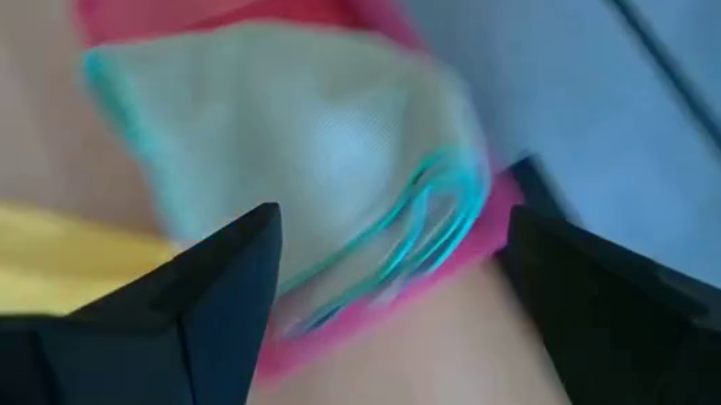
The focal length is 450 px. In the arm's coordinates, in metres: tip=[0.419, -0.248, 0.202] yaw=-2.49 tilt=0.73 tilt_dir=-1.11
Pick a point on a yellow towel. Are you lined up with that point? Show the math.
Yellow towel: at (2, 258)
Going straight down, the gripper lands at: (314, 279)
Offset right in the picture: about -0.188 m
Offset up in the picture: about 0.013 m
Picture right, in the arm's axes = (cos(yaw), sin(yaw)) = (cos(-2.49), sin(-2.49)) = (-0.795, -0.606)
Picture up, in the arm's axes = (-sin(yaw), cos(yaw)) = (0.606, -0.795)
Move = offset right * picture right + offset up * picture up = -0.188 * (-0.795, -0.606) + 0.013 * (0.606, -0.795) = (0.157, 0.104) m
Goal = tip + move = (0.419, -0.248) + (0.157, 0.104) = (0.576, -0.144) m
Length of the move = sqrt(0.157^2 + 0.104^2) = 0.188 m
Lined up (within 0.02 m)? 0.188 >= 0.02, so no
